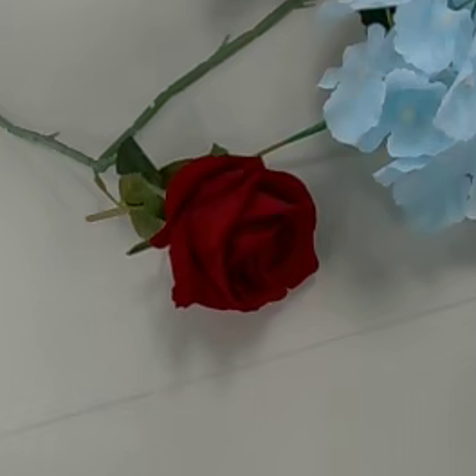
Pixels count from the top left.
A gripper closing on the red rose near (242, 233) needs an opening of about 7.6 cm.
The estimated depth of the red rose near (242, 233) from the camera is 32.7 cm.
